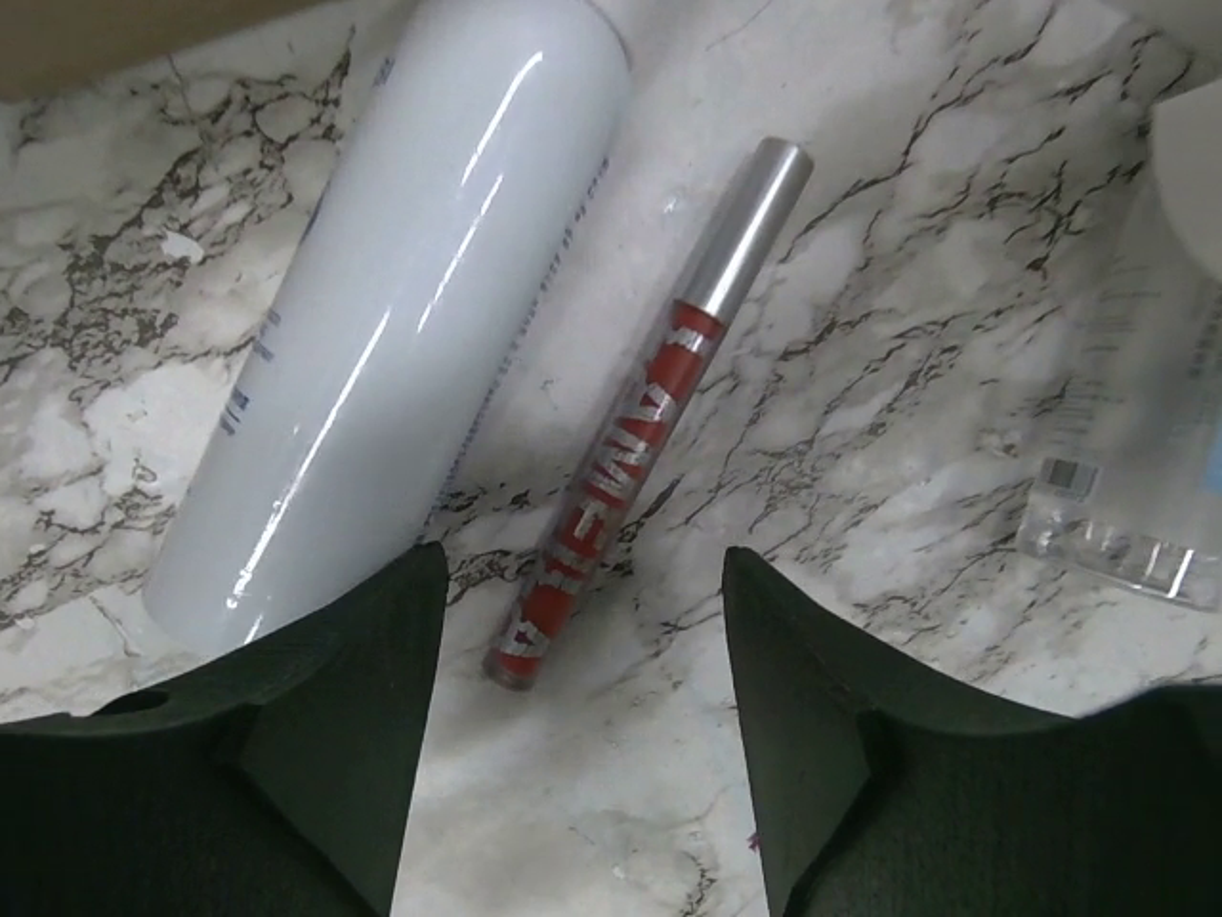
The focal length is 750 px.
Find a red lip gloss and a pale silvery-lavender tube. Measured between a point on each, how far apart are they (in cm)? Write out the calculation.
Red lip gloss: at (631, 430), depth ~ 16.1 cm
Pale silvery-lavender tube: at (392, 308), depth ~ 12.7 cm
Difference across the image ~ 4.5 cm
Depth difference = 16.1 - 12.7 = 3.4 cm
Distance = sqrt(difference across the image**2 + depth difference**2) = sqrt(4.5**2 + 3.4**2) = 5.6 cm
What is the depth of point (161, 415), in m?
0.16
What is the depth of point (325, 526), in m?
0.13
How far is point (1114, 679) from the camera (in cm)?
19.5
